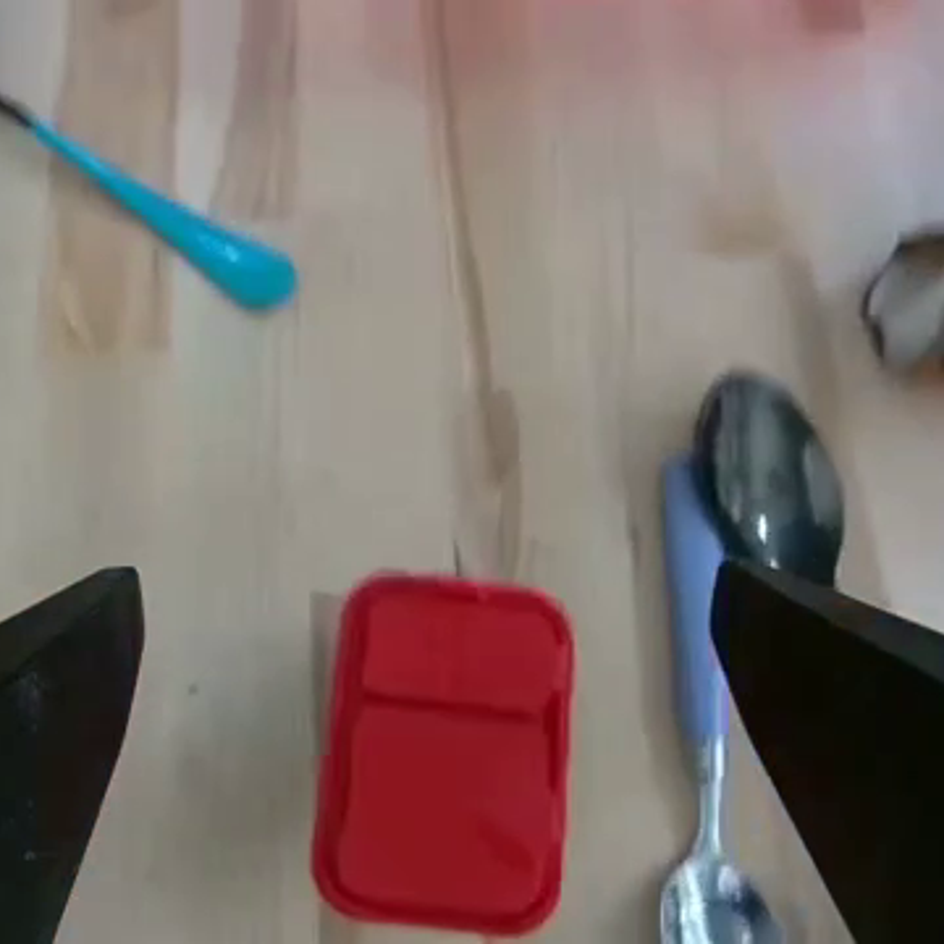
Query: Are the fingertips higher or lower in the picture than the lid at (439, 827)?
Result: higher
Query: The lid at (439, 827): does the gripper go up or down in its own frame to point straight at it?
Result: down
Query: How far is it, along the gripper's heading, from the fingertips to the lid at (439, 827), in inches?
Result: around 1.1 inches
